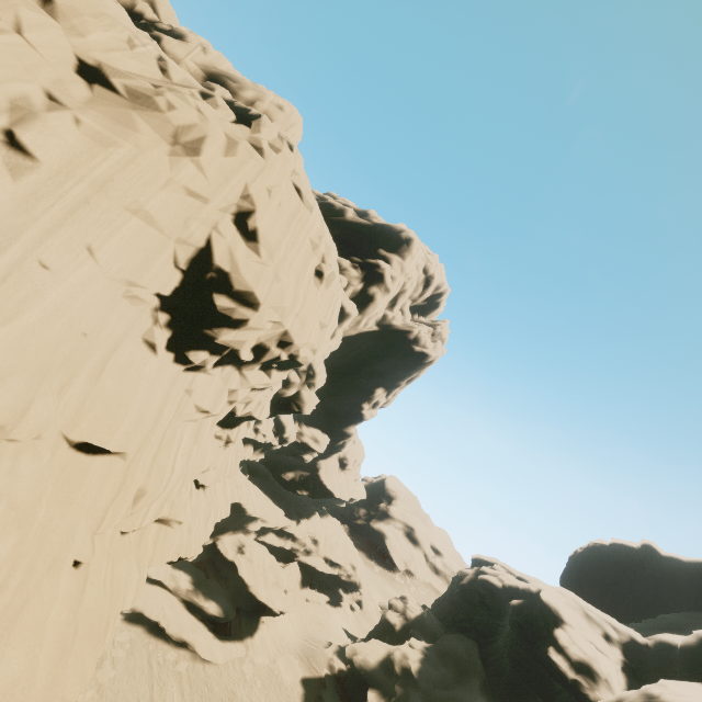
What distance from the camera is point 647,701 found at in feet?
76.8

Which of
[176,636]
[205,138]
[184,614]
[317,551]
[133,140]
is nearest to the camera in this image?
[133,140]

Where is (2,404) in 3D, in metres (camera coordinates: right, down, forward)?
(-6.13, 0.94, 6.18)

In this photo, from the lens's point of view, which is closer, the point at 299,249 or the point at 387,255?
the point at 299,249

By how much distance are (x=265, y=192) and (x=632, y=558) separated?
213 feet

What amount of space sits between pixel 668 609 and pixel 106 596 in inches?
2467

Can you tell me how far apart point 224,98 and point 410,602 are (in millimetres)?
52085

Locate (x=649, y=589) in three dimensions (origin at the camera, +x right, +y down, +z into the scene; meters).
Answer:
(38.61, 30.82, 45.34)

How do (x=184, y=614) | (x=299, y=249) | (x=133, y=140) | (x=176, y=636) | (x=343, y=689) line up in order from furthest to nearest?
(x=343, y=689), (x=184, y=614), (x=176, y=636), (x=299, y=249), (x=133, y=140)

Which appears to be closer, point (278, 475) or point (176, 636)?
point (176, 636)

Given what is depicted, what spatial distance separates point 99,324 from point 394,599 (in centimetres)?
4739

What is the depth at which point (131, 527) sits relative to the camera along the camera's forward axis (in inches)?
432

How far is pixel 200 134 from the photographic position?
12430 mm

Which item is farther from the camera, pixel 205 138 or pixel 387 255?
pixel 387 255

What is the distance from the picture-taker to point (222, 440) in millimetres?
18062

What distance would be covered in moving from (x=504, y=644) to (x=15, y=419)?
44166mm

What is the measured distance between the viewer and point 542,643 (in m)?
30.0

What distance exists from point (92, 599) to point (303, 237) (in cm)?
1555

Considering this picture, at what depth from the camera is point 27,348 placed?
7680mm

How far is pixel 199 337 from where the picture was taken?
1348 centimetres

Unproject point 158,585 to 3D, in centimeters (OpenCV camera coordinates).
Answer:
(-1747, 2126, 3186)

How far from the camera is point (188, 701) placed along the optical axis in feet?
81.9

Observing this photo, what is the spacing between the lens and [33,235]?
7.91m
